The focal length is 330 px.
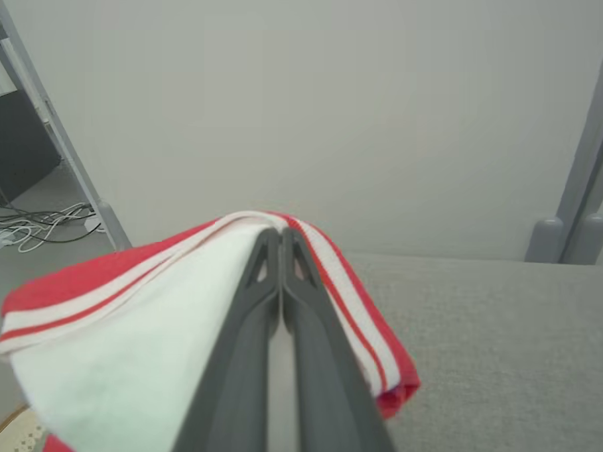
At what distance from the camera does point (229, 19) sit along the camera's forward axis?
47.8 centimetres

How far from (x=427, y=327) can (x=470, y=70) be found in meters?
0.369

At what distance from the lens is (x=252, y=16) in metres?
0.467

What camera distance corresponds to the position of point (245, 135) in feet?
1.926

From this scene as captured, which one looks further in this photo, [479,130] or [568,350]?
[479,130]

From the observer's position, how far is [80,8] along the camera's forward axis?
0.523 metres

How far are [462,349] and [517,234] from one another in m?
0.419

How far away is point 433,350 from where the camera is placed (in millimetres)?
238

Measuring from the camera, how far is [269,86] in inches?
20.60

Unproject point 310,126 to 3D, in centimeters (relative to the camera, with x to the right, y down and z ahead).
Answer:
(1.5, -17.1, 54.5)

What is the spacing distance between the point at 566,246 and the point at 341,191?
40.0 centimetres

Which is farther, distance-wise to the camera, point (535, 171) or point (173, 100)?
point (173, 100)

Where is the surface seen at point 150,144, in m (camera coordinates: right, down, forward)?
(-0.318, -0.174, 0.660)

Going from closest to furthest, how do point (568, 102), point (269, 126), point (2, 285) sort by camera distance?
point (568, 102), point (269, 126), point (2, 285)

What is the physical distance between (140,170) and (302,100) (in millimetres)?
421

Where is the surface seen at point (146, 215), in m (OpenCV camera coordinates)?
(-0.391, -0.027, 0.802)

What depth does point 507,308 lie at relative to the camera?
263 mm

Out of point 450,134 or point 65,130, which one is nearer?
point 450,134

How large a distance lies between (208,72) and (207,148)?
145 mm

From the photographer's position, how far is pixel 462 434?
0.623 ft

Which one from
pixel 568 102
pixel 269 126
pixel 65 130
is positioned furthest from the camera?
pixel 65 130

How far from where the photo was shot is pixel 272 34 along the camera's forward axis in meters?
0.475

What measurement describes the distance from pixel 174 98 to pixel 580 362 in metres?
0.648
